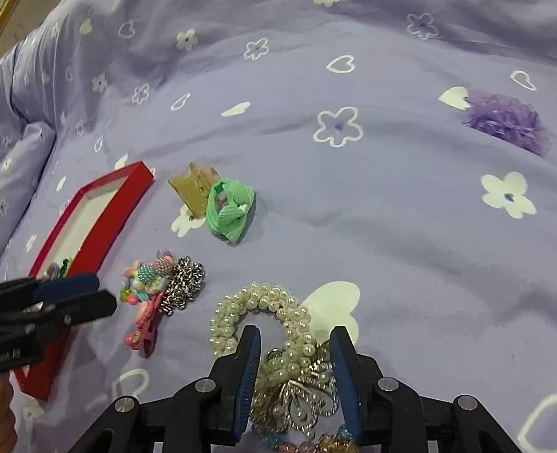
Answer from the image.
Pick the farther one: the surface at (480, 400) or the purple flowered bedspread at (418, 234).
purple flowered bedspread at (418, 234)
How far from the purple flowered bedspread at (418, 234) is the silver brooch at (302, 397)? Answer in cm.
10.9
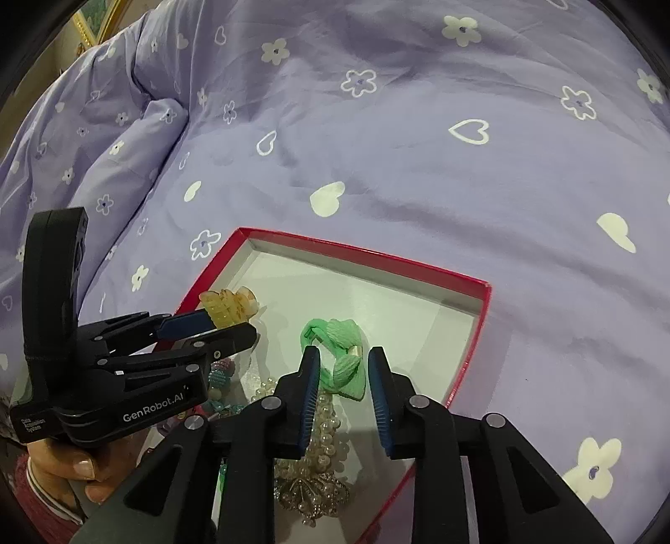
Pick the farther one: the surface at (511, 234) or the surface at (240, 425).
surface at (511, 234)
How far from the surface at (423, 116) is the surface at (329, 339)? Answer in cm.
21.1
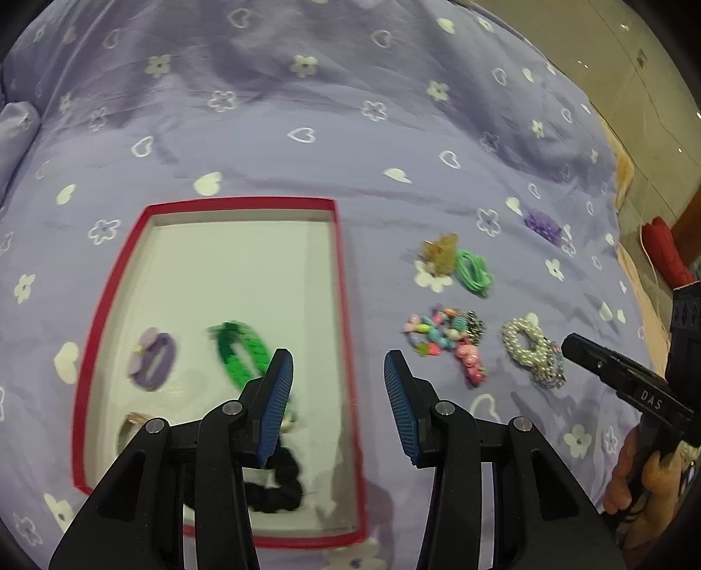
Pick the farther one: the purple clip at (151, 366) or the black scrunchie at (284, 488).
purple clip
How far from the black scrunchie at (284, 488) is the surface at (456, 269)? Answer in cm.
25.6
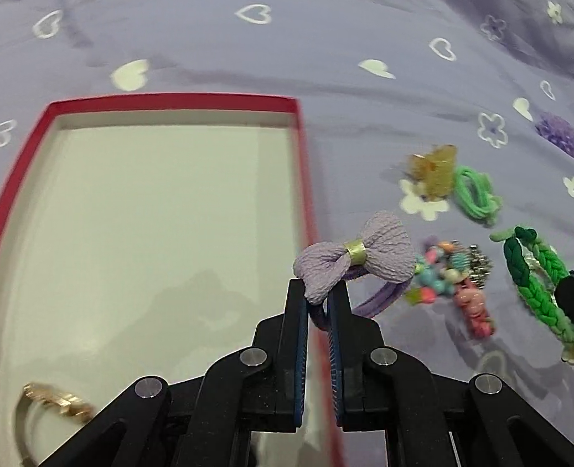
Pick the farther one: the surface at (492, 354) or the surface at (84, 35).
surface at (84, 35)
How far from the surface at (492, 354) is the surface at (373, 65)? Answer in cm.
29.2
